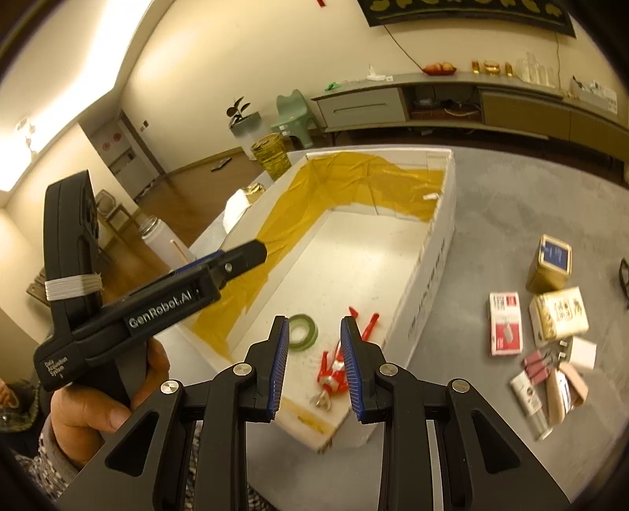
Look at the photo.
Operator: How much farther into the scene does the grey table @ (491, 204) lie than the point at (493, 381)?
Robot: 13.2 centimetres
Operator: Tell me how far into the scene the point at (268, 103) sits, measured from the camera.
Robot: 192.8 centimetres
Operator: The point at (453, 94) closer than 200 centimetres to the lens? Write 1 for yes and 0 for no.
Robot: 1
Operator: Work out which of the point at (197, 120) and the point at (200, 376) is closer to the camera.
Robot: The point at (200, 376)
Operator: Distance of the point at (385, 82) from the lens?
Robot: 112.9 centimetres
